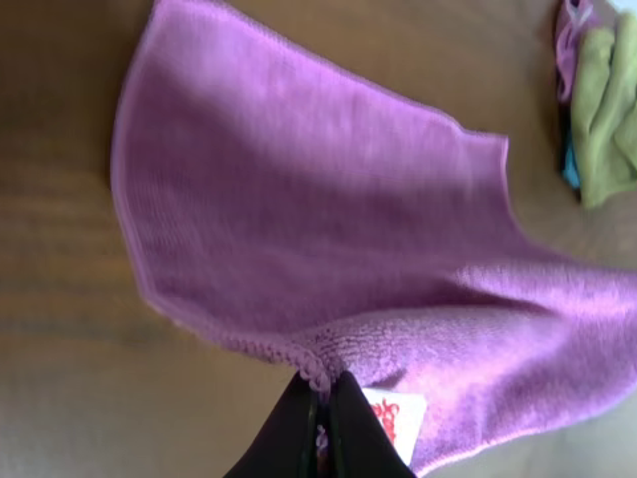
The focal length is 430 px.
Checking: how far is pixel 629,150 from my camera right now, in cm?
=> 47.7
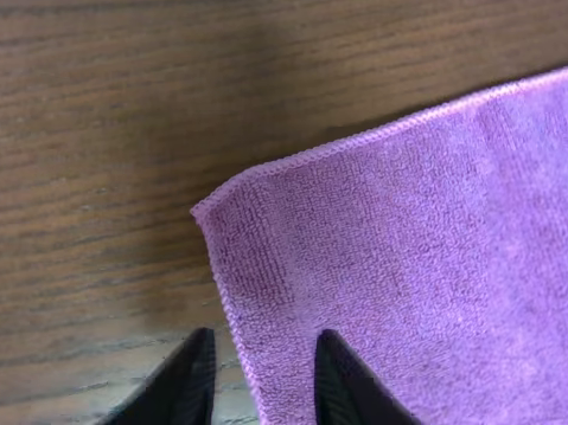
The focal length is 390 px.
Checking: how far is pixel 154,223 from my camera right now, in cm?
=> 14.2
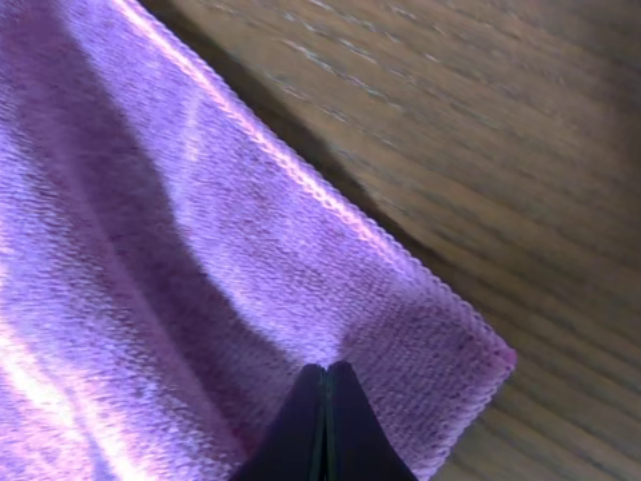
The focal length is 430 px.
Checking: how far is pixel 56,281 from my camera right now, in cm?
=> 10.7
